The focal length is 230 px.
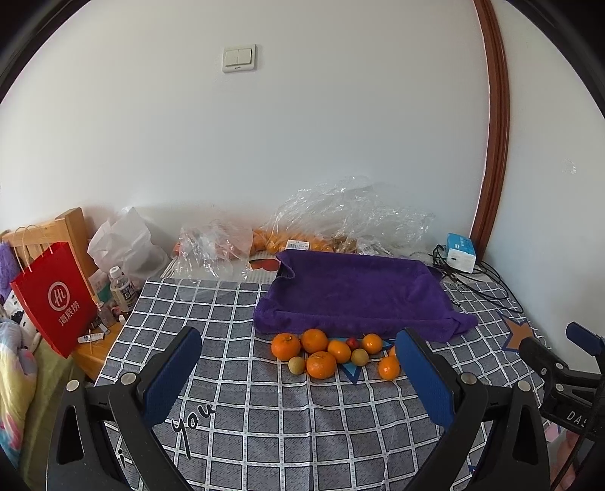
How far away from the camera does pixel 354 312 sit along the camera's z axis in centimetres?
40.3

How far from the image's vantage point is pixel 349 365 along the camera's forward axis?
31.3 cm

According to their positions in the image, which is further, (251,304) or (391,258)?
(391,258)

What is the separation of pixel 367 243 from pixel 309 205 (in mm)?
174

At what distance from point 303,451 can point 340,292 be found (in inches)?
12.09

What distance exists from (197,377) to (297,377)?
0.143 meters

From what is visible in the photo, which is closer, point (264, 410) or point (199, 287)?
point (264, 410)

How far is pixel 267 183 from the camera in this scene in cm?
59.0

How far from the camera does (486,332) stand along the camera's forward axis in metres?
0.335

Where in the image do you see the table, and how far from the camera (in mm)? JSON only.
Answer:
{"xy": [287, 426], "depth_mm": 226}

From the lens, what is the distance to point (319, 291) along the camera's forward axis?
45.3 cm

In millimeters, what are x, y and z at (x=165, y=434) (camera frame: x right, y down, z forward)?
(-164, 213, 191)

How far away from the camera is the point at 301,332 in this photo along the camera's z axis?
359 millimetres

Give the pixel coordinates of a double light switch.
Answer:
(239, 57)

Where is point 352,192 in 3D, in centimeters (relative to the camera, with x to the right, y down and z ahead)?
(14.3, -18.8, 58.9)

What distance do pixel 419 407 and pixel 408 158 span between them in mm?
597

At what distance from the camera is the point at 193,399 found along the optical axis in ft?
0.798

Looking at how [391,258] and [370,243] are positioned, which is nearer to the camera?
[391,258]

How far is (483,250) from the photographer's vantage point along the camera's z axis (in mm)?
629

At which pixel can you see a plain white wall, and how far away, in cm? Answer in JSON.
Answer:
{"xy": [302, 150], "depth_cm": 54.9}
